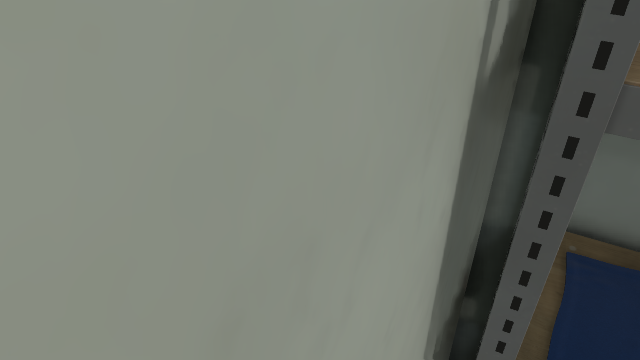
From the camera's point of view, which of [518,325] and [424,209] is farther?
[518,325]

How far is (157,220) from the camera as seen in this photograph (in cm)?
9.4

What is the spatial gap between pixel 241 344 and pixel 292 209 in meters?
0.039

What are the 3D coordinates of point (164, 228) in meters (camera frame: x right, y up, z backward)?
(-0.029, -0.009, -0.097)

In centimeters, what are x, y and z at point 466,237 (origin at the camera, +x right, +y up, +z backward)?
(21.4, -8.4, -76.9)

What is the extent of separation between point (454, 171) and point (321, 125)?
315mm

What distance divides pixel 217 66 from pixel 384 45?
99 millimetres

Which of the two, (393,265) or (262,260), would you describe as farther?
(393,265)

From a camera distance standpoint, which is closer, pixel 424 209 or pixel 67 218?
pixel 67 218

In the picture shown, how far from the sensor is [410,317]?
0.445 m

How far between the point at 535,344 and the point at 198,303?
76.4cm

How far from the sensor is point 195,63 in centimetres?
9.2

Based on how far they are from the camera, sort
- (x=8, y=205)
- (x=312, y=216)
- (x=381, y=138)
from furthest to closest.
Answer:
(x=381, y=138), (x=312, y=216), (x=8, y=205)

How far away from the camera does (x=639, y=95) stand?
35.8 centimetres

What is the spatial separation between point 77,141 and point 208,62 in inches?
1.20

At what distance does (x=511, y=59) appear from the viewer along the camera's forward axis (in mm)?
644

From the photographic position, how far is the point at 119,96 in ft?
0.255

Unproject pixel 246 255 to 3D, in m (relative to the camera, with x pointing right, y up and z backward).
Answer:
(-0.018, -0.019, -0.131)

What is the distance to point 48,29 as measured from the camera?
0.211ft

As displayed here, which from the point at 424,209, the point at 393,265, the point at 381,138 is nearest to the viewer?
the point at 381,138

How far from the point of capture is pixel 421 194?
33.1 centimetres

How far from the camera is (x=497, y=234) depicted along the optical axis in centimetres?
103.5
